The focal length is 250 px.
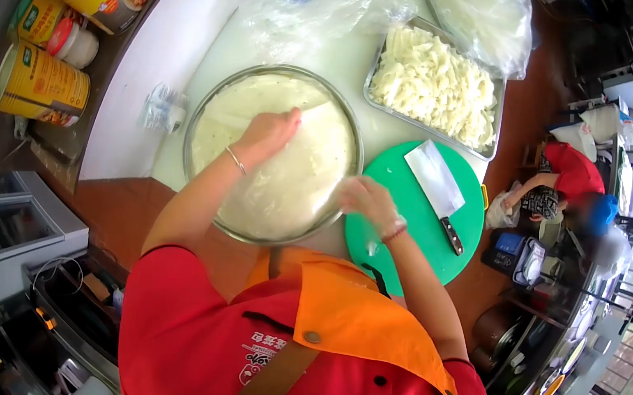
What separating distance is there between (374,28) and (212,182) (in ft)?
1.796

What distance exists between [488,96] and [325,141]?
53.1 centimetres

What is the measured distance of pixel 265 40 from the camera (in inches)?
18.33

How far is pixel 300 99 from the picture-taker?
21.30 inches

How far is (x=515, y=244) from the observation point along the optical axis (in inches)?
48.17

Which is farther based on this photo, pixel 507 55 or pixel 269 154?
pixel 507 55

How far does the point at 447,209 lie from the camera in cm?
59.0

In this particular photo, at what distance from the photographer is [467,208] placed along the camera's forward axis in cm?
60.8

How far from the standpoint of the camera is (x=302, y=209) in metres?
0.562

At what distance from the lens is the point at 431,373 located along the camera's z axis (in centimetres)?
19.4

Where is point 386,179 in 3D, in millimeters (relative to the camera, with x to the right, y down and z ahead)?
(166, -42, 588)

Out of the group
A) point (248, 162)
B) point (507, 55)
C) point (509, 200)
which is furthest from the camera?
point (509, 200)

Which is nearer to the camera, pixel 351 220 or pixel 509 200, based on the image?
pixel 351 220

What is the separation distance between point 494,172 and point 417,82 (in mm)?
1254

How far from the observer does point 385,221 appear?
42.9cm

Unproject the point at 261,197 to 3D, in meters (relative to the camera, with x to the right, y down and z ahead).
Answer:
(-0.124, 0.000, 0.559)

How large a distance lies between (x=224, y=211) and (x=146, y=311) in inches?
15.03

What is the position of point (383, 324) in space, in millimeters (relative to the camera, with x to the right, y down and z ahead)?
(73, 143, 250)

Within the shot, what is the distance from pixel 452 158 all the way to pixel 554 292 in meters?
1.938

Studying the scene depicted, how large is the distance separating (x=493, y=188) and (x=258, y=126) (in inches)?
63.98

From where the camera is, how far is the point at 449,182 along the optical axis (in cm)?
59.0

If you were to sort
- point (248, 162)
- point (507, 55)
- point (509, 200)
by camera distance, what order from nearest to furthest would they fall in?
point (248, 162)
point (507, 55)
point (509, 200)

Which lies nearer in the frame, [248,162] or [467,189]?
[248,162]
